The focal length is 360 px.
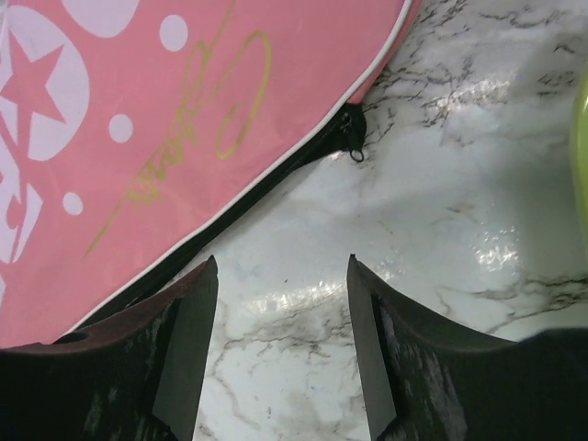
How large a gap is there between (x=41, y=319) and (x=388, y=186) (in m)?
0.289

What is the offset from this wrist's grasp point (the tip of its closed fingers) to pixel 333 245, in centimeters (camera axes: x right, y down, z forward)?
(2.9, -0.5, 7.4)

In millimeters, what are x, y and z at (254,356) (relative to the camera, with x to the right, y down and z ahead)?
(-31, 98, 263)

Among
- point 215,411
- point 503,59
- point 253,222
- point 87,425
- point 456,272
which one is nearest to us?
point 87,425

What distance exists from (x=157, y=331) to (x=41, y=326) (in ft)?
0.904

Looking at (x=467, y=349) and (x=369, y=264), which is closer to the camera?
(x=467, y=349)

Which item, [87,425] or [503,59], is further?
[503,59]

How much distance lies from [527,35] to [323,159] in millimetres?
115

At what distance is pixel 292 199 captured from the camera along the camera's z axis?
22.6 centimetres

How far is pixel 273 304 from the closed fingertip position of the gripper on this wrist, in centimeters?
10.6

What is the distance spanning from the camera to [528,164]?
17.7cm

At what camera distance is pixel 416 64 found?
0.185m

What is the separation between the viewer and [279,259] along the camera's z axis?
238 mm

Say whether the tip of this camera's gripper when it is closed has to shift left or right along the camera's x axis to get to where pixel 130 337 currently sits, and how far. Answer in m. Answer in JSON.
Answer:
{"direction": "left", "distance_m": 0.029}

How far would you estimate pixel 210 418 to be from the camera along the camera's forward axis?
0.962 ft

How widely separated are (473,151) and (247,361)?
206mm

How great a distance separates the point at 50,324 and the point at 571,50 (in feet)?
1.250

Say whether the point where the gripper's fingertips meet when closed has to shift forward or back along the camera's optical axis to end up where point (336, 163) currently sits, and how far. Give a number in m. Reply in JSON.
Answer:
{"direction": "forward", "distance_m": 0.062}

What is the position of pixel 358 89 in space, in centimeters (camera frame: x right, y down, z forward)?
(3.2, -6.9, 18.7)

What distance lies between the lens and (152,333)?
0.083 meters

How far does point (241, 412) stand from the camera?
280mm

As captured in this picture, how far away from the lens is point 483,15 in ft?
0.559

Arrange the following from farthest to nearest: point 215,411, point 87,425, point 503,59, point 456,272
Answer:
point 215,411, point 456,272, point 503,59, point 87,425

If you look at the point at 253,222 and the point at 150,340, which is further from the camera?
the point at 253,222

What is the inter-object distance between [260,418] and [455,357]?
265mm

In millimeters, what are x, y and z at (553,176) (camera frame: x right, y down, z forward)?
(126, -22, 175)

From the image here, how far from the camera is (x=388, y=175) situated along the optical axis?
202 millimetres
